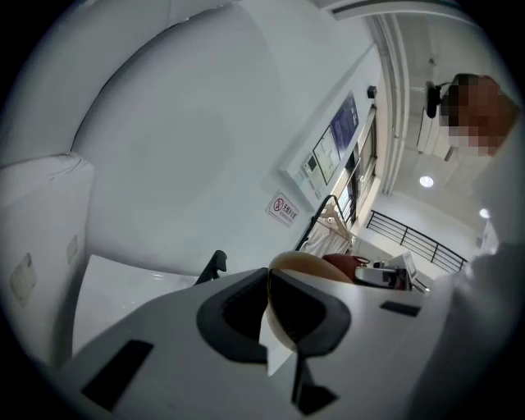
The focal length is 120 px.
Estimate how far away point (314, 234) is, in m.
1.137
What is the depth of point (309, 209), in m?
0.770
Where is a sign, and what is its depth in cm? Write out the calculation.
Position in the image: (280, 207)
Endpoints: (277, 218), (289, 201)
Size in the image = √((289 − 277)² + (218 − 201)²) = 21 px
Physical size ≈ 10.8 cm
Depth = focal length × physical size ÷ size in the image = 120 × 10.8 ÷ 21 = 61.7 cm
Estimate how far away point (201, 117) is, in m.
0.264
